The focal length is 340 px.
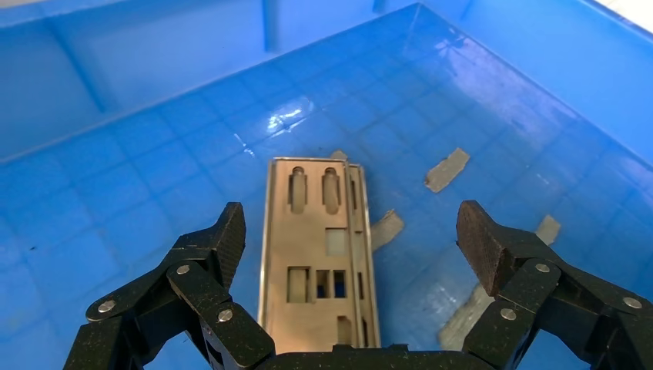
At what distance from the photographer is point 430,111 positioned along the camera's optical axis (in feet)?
0.905

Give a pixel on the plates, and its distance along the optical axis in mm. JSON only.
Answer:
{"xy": [315, 254], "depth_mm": 182}

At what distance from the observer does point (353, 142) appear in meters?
0.248

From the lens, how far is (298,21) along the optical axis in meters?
0.278

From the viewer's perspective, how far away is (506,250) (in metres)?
0.119

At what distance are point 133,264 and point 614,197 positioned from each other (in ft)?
1.079

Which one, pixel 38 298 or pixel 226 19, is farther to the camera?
pixel 226 19

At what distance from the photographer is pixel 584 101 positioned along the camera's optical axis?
0.924 feet

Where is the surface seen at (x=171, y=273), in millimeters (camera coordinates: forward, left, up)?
(106, 49, -27)

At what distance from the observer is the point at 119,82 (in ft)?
0.720

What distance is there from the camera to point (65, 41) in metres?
0.185

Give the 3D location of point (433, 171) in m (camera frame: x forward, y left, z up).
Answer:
(0.241, -0.077, 0.013)

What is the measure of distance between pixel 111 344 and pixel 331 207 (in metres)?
0.135

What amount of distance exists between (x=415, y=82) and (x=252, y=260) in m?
0.208

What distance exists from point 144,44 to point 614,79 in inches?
13.41

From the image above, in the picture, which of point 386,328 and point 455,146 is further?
point 455,146

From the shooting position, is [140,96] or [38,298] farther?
[140,96]

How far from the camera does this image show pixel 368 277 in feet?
0.588
